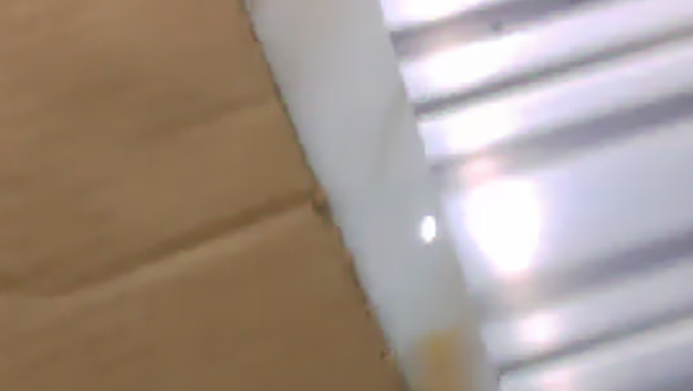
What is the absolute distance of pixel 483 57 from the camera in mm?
339

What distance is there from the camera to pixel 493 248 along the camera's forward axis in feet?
1.097

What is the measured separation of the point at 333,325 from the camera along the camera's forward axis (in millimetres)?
316

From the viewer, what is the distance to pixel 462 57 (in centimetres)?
33.8

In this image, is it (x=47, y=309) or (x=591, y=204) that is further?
(x=591, y=204)

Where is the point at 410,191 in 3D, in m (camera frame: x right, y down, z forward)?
(0.018, -0.001, 0.328)

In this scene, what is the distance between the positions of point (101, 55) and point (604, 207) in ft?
0.485

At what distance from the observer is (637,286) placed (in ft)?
1.119

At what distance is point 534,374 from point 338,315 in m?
0.061

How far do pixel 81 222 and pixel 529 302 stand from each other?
0.420 ft

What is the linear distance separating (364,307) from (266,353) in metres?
0.030

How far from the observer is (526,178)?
33.8 cm

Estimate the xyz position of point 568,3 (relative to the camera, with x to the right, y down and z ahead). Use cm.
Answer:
(6.3, -5.4, 34.5)

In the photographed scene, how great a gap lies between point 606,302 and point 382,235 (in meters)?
0.068

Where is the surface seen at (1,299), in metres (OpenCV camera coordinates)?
(-0.091, 0.027, 0.300)

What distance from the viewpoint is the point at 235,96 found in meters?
0.316

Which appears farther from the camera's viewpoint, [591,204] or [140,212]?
[591,204]

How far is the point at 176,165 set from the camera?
31.1 cm

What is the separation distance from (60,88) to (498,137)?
123mm

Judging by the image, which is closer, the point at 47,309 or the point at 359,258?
the point at 47,309

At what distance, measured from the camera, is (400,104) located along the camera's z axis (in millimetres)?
330
